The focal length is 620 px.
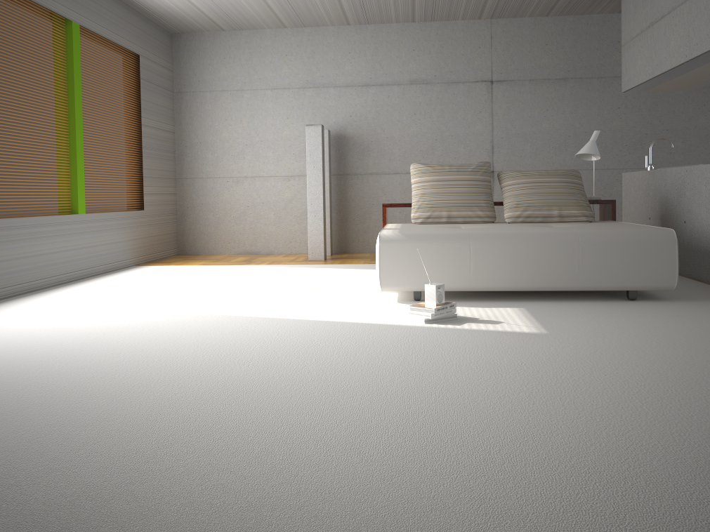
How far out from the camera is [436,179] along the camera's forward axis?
591 cm

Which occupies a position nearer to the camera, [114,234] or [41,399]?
[41,399]

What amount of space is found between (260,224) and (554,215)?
14.6 ft

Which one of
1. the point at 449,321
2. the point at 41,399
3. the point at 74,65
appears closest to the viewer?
the point at 41,399

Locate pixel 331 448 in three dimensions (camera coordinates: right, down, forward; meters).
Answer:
(-0.07, 0.58, 2.03)

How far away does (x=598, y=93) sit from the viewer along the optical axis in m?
8.10

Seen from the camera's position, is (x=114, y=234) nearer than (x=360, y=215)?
Yes

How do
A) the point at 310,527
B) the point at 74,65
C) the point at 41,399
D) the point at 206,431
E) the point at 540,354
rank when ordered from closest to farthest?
the point at 310,527, the point at 206,431, the point at 41,399, the point at 540,354, the point at 74,65

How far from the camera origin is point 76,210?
6.24 m

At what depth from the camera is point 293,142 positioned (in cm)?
855

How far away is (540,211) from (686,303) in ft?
5.11

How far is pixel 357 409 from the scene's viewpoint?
7.81ft

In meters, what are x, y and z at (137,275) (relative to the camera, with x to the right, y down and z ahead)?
(-2.29, 0.10, 6.58)

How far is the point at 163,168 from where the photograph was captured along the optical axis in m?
8.32

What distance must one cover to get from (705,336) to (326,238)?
507 centimetres

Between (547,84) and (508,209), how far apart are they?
10.9 feet

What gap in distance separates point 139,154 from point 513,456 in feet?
23.9

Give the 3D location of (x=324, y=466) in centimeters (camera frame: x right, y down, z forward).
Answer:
(-9, 59, 190)

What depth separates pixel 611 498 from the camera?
168cm

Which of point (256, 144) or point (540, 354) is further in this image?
point (256, 144)

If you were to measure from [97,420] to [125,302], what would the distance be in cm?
274

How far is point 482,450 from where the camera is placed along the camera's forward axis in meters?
1.99

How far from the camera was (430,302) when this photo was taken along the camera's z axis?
157 inches
